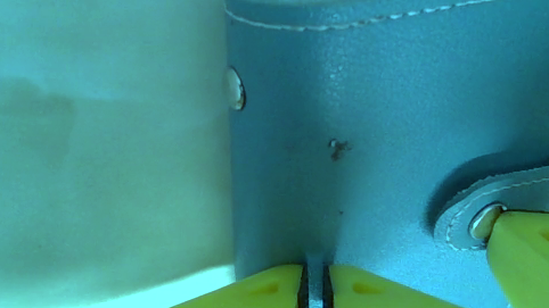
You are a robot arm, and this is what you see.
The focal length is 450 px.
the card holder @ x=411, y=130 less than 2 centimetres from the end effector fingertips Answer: No
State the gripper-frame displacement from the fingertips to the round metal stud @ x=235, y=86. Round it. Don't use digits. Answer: Left by one centimetre, then up by five centimetres, then back by zero centimetres
